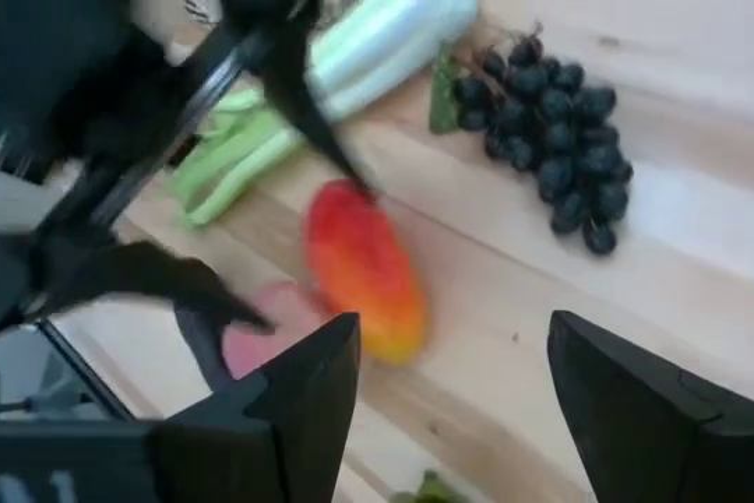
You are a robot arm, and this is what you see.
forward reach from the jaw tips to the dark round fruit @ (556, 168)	13.6 cm
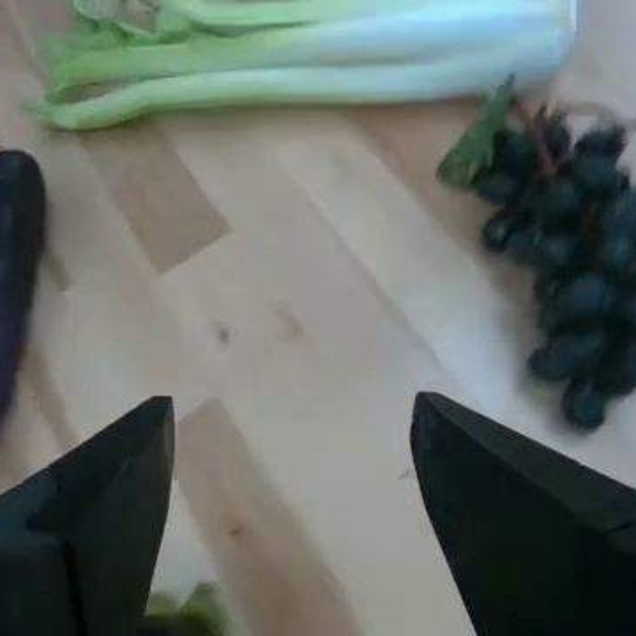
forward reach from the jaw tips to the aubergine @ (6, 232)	20.3 cm
